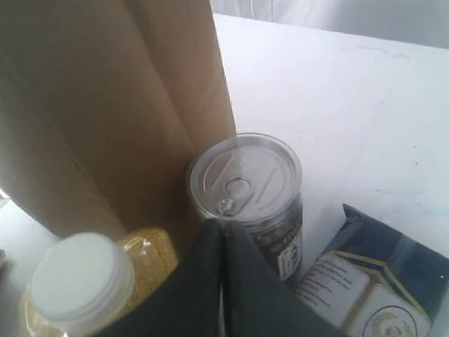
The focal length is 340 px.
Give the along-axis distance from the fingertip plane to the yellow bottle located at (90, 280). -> approximately 18 millimeters
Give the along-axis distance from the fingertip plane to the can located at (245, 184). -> approximately 99 millimeters
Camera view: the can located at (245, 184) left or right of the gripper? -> right
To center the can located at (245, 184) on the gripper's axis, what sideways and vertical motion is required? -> right 15 millimeters, then down 24 millimeters
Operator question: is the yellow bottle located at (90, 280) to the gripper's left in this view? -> yes
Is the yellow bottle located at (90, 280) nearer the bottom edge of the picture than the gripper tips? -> yes
